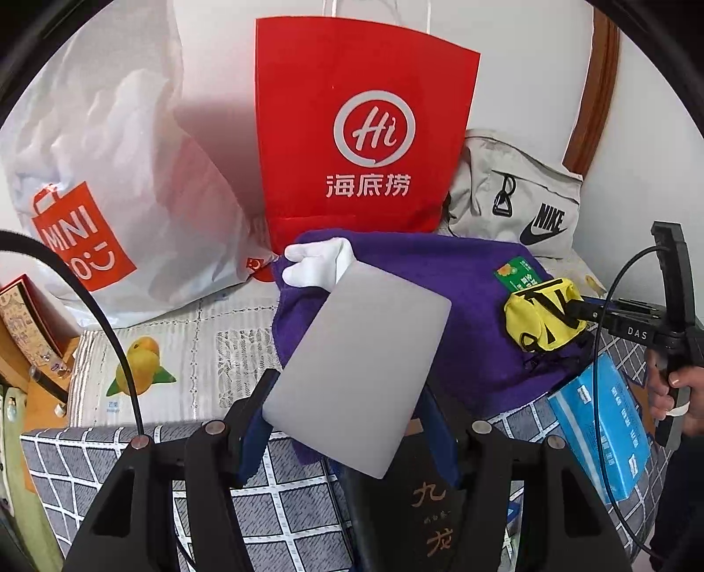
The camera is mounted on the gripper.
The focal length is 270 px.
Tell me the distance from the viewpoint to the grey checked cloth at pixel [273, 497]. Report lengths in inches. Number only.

6.0

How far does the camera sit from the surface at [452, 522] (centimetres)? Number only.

10.6

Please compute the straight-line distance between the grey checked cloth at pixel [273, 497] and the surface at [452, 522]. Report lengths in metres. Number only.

0.121

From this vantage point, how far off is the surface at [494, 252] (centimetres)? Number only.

33.9

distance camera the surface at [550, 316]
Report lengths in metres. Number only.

0.211

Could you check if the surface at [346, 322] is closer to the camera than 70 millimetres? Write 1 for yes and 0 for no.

0

